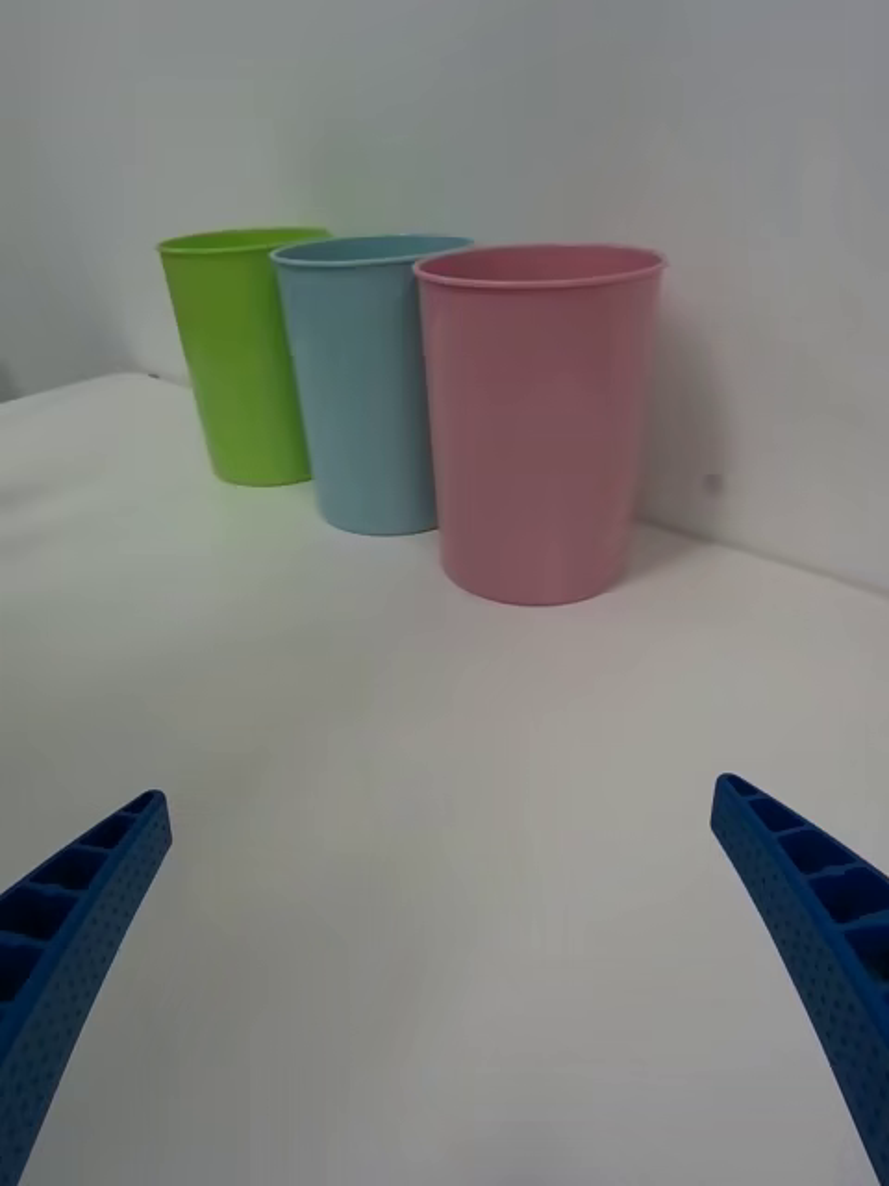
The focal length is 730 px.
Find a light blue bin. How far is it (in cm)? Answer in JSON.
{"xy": [367, 380], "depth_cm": 55.4}
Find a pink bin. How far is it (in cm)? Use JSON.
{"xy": [539, 421], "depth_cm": 45.3}
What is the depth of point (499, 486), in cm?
48.5
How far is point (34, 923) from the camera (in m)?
0.111
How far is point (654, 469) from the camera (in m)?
0.605
